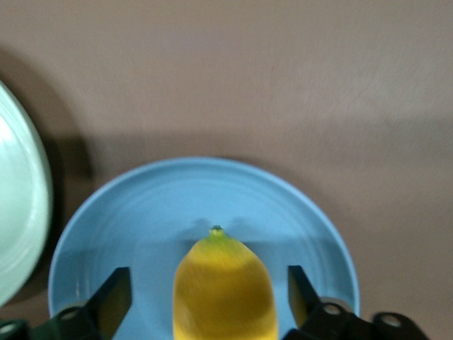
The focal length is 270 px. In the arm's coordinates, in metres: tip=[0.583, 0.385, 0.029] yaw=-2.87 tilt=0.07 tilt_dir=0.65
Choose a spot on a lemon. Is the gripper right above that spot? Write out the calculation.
Lemon: at (223, 290)
Where the gripper would land: (210, 270)
Gap right in the picture ~ 0.009 m
Gap up in the picture ~ 0.000 m
Picture right, in the arm's axes = (cos(yaw), sin(yaw)) = (cos(-2.87), sin(-2.87)) = (-0.963, -0.268)
Picture up, in the arm's axes = (-sin(yaw), cos(yaw)) = (0.268, -0.963)
Move = gap right * picture right + gap up * picture up = 0.009 * (-0.963, -0.268) + 0.000 * (0.268, -0.963) = (-0.009, -0.002) m
New position = tip + move = (0.583, 0.385) + (-0.009, -0.002) = (0.574, 0.383) m
Length of the move = sqrt((-0.009)**2 + (-0.002)**2) = 0.009 m
Lined up (within 0.02 m)? 0.009 < 0.02, so yes
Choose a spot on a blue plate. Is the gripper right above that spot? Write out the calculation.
Blue plate: at (141, 212)
Where the gripper would land: (210, 270)
Gap right in the picture ~ -0.051 m
Gap up in the picture ~ 0.027 m
Picture right, in the arm's axes = (cos(yaw), sin(yaw)) = (cos(-2.87), sin(-2.87)) = (-0.963, -0.268)
Picture up, in the arm's axes = (-sin(yaw), cos(yaw)) = (0.268, -0.963)
Move = gap right * picture right + gap up * picture up = -0.051 * (-0.963, -0.268) + 0.027 * (0.268, -0.963) = (0.056, -0.012) m
New position = tip + move = (0.583, 0.385) + (0.056, -0.012) = (0.639, 0.373) m
Length of the move = sqrt(0.056**2 + (-0.012)**2) = 0.057 m
Lined up (within 0.02 m)? 0.057 >= 0.02, so no
